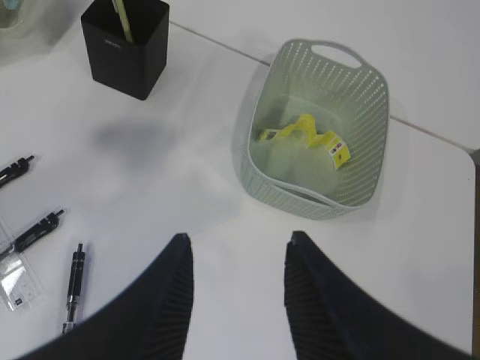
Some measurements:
The off-center distance of the basket at (300, 198) from the gripper centerline is 6.9 cm to the right.
The depth of the basket at (300, 198) is 38.4 cm.
